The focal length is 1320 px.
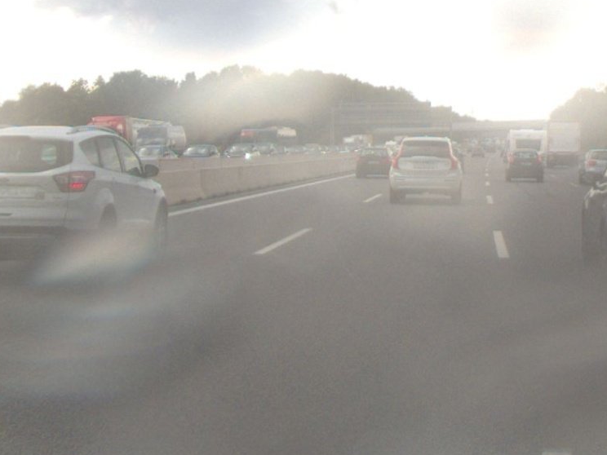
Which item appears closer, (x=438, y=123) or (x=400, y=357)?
(x=400, y=357)

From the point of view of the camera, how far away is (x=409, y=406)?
7977 millimetres

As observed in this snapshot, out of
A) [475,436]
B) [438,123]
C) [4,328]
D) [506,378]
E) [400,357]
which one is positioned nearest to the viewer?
[475,436]

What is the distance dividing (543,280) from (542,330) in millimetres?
4428

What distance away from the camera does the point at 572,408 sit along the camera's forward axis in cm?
779

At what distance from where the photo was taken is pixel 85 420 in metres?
7.75

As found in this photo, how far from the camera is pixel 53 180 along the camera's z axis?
13586mm

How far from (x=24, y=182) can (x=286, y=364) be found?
15.2ft

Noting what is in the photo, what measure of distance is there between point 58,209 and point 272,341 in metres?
3.57

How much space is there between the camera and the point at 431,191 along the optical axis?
110 ft

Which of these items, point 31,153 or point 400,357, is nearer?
point 400,357

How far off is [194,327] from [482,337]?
8.20ft

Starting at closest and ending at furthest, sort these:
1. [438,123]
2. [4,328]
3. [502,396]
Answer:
[502,396] → [4,328] → [438,123]

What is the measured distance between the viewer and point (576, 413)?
307 inches

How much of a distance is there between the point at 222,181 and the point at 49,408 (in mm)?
33382

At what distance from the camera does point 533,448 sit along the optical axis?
652cm

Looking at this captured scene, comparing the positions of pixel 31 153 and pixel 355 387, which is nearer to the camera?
pixel 355 387

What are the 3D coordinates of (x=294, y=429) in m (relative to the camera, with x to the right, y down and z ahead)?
(-0.05, 1.06, 7.45)

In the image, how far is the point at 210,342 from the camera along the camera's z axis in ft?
35.0

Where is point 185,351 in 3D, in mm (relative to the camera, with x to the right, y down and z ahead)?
(-874, 882, 10217)

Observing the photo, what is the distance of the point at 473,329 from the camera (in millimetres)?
11281

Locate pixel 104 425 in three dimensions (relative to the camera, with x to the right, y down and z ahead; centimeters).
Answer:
(-109, 103, 755)

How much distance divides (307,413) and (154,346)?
284 centimetres
